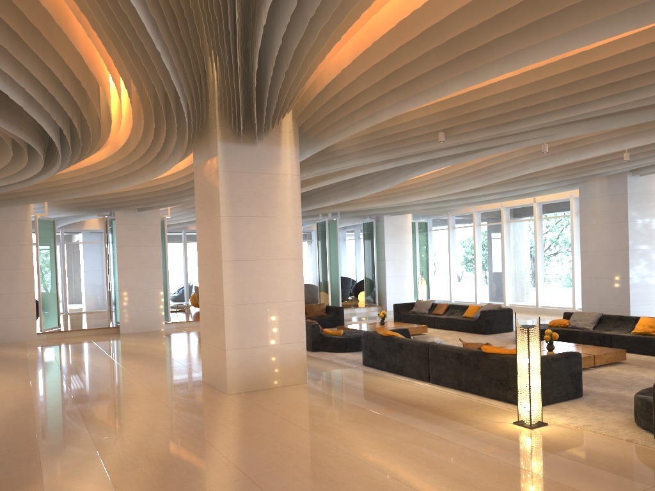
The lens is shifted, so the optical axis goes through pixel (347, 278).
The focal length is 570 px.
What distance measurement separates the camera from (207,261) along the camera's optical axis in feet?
27.9

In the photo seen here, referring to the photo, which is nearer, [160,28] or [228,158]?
[160,28]

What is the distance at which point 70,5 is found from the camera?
189 inches

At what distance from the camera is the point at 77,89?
6.60 meters

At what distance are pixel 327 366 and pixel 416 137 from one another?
4158 millimetres

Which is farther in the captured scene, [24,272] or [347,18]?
[24,272]

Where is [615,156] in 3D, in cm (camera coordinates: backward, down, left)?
(-1114, -240, -526)

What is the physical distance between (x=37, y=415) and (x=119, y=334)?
31.1ft

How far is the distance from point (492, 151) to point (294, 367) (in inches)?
188

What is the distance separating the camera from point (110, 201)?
1541cm

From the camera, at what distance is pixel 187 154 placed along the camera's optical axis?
9767 millimetres

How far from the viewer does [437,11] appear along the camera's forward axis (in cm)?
490

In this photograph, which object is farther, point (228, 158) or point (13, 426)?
point (228, 158)

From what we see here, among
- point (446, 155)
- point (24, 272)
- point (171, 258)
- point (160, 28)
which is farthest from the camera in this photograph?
point (171, 258)

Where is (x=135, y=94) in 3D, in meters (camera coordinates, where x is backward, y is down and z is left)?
(-9.07, -2.94, 3.38)

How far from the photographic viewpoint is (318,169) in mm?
10576

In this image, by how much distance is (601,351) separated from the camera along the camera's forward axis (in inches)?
357

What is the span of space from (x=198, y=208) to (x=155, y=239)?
8589mm

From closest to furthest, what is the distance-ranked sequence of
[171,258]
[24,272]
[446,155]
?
[446,155] → [24,272] → [171,258]

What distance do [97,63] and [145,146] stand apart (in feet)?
9.83

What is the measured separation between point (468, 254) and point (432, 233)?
2212 mm

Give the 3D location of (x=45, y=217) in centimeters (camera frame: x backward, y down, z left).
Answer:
(-1587, -169, 845)

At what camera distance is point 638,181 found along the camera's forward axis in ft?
41.6
